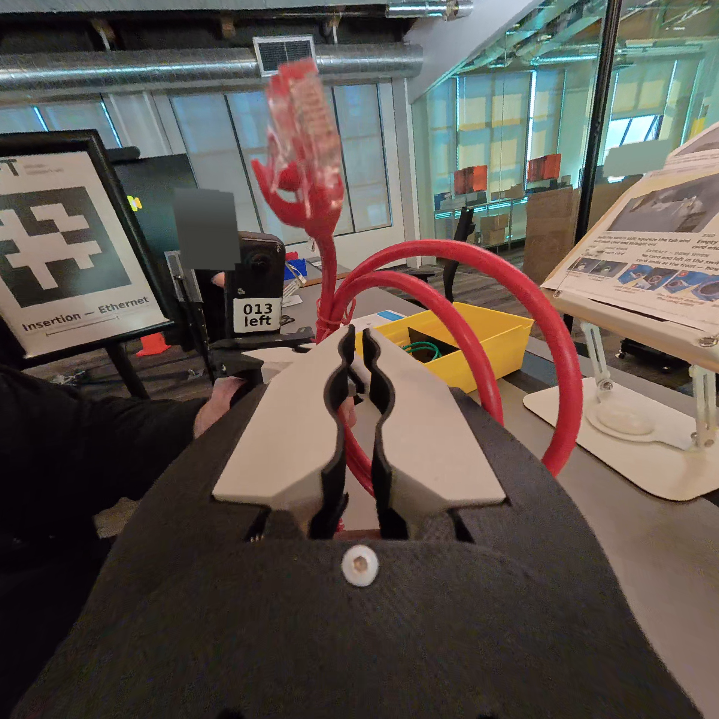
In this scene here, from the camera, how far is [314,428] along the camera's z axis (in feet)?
0.263

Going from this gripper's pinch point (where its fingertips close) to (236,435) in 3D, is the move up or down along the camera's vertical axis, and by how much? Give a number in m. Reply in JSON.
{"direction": "down", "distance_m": 0.034}

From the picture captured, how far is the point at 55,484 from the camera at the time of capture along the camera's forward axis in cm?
31.8

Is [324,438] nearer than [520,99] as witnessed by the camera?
Yes

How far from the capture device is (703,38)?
11.136ft

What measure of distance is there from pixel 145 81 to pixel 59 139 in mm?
4467

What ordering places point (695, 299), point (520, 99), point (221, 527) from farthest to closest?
point (520, 99)
point (695, 299)
point (221, 527)

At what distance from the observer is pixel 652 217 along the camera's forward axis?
0.395 meters

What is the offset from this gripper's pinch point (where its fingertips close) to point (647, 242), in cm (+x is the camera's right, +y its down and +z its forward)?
(36.4, -13.4, 22.9)

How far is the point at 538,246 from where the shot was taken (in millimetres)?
3230

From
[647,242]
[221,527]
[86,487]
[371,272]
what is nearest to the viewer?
[221,527]

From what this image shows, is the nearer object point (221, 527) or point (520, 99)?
point (221, 527)

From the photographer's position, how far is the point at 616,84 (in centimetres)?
401.8

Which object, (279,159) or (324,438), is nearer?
(324,438)

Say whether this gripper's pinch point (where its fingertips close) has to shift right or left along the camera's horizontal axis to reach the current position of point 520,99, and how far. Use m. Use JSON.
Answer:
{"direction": "right", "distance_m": 2.638}

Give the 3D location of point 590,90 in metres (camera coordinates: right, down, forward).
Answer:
(3.536, -4.120, 4.613)

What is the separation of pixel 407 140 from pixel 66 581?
5749mm

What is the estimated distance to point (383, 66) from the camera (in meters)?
3.935

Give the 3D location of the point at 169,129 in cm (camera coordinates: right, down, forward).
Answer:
(-255.2, -308.9, 404.3)

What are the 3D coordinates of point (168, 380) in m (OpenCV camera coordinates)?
(-1.691, 0.187, 2.673)

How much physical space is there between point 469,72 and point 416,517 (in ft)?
21.277

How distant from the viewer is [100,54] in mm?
3107

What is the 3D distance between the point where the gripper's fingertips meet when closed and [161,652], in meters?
0.127

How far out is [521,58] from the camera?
4.282m

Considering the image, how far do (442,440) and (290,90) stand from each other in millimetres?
116

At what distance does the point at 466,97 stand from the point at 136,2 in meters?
4.400

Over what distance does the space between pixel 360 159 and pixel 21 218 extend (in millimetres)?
5479
